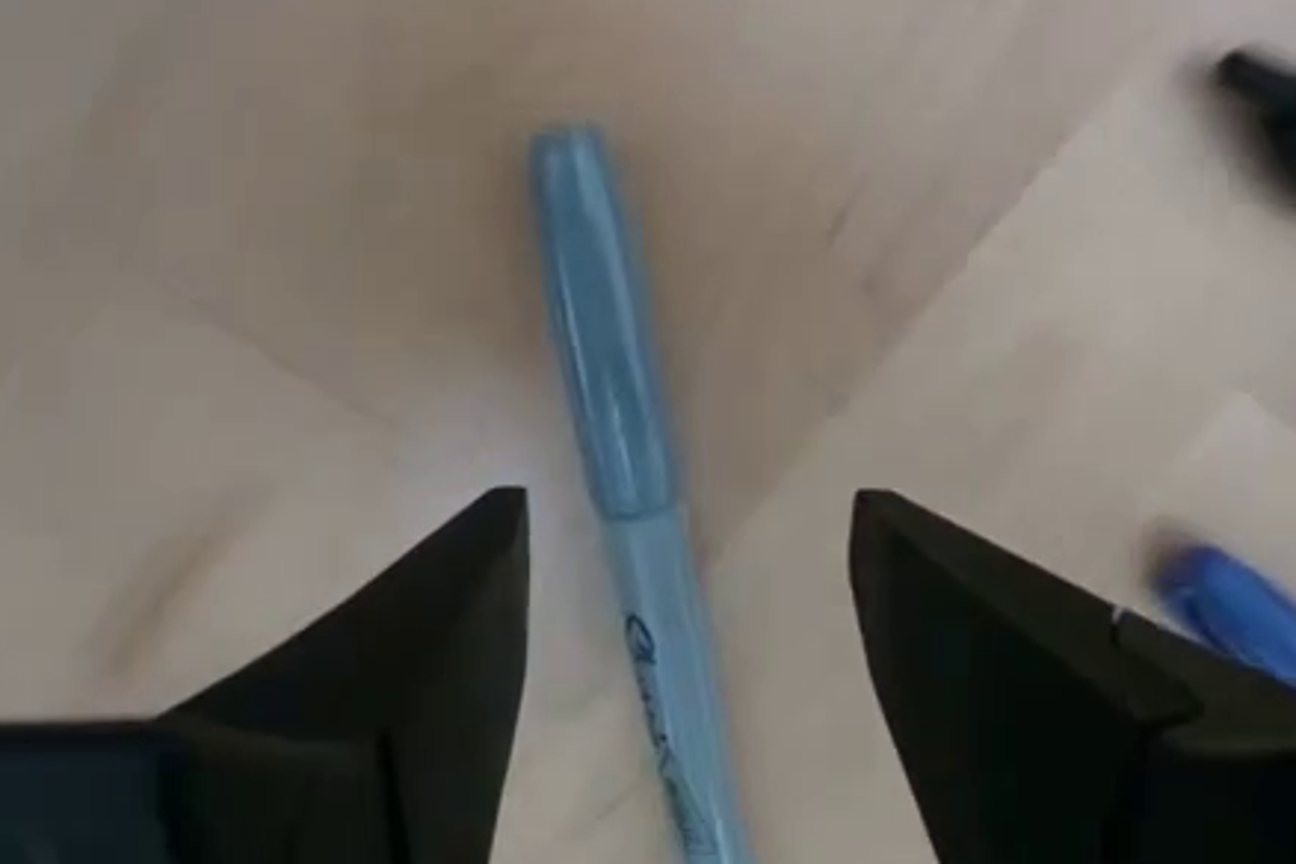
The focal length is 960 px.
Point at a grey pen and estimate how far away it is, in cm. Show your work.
Location: (619, 466)
Edge pixels: (599, 520), (683, 503)
Apparent span = √((683 - 599)² + (520 - 503)²) = 86 px
True span ≈ 1.3 cm
Distance from the camera = focal length · true span / apparent span = 960 · 1.3 / 86 = 14.5 cm
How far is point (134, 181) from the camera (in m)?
0.137
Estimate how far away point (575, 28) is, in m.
0.133
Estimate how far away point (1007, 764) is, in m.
0.073
